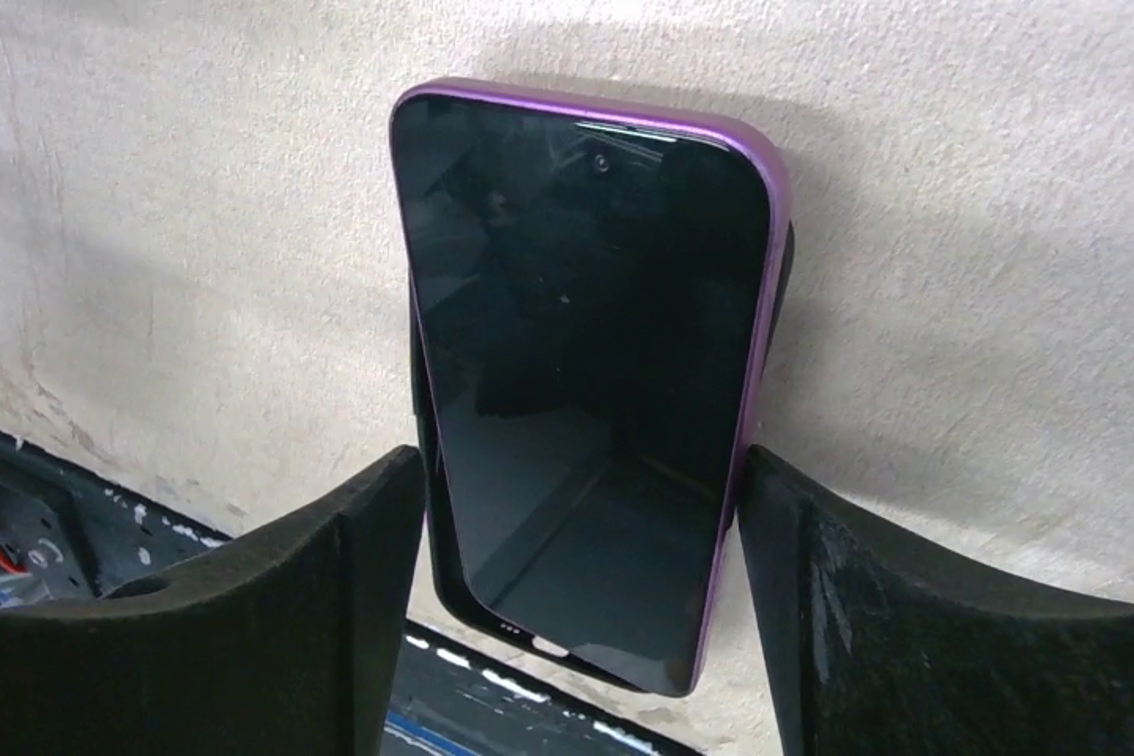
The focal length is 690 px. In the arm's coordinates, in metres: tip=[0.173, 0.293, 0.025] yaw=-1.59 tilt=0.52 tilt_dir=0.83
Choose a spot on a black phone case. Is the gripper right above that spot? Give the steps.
Black phone case: at (470, 613)
Where the gripper would land: (580, 459)
Offset right in the picture ≈ -0.040 m
Offset up in the picture ≈ -0.075 m
Picture right, in the arm's axes = (cos(yaw), sin(yaw)) = (cos(-1.59), sin(-1.59)) = (-0.019, -1.000)
Picture up, in the arm's axes = (-sin(yaw), cos(yaw)) = (1.000, -0.019)
Move = offset right * picture right + offset up * picture up = -0.040 * (-0.019, -1.000) + (-0.075) * (1.000, -0.019) = (-0.074, 0.041) m
Goal = tip + move = (0.173, 0.293) + (-0.074, 0.041) = (0.099, 0.334) m
Length of the move = sqrt((-0.074)^2 + 0.041^2) = 0.085 m
Lined up (within 0.02 m)? 0.085 >= 0.02, so no
